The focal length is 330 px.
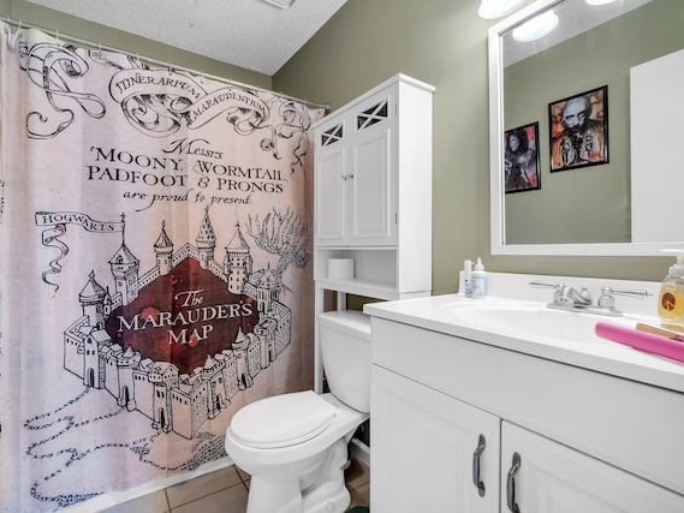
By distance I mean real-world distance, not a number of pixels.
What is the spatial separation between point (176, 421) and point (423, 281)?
52.0 inches

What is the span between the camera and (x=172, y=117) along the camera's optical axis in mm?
1522

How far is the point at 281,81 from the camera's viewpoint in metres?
2.48

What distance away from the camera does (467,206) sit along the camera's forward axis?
1.28m

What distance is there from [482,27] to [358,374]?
4.61 ft

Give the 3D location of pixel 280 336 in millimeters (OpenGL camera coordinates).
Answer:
(-349, -453, -1824)

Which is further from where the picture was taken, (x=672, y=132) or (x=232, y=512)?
(x=232, y=512)

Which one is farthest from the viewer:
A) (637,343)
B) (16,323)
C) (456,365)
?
(16,323)

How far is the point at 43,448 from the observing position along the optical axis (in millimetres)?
1266

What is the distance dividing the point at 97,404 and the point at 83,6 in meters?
2.12

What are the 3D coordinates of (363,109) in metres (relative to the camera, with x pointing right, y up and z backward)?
(0.09, 0.64, -1.43)

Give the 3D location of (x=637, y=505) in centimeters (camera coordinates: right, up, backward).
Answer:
(46, -39, -53)

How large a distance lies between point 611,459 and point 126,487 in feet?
5.90

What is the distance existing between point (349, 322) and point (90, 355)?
43.7 inches

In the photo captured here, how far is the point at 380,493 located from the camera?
0.99m

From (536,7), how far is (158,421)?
2.20 meters

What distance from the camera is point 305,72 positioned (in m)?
2.20

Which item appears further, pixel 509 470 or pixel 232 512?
pixel 232 512

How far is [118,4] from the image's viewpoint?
1760 mm

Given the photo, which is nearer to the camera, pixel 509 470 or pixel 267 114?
pixel 509 470

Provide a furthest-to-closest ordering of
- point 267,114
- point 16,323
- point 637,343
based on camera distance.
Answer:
point 267,114, point 16,323, point 637,343

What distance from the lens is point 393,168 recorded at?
4.26 feet

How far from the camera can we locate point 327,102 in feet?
6.64
